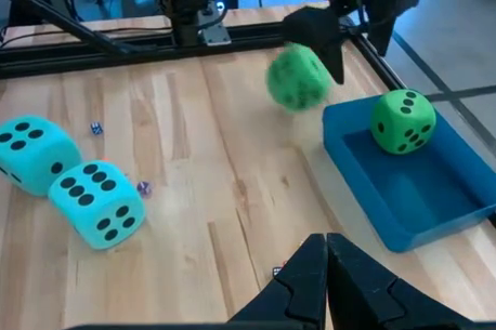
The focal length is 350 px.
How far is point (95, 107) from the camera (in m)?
0.619
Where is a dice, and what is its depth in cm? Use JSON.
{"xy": [30, 149], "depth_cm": 44.6}
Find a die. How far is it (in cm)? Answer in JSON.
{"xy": [403, 118], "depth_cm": 54.3}
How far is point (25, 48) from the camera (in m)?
0.681
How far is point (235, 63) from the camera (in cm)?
73.3
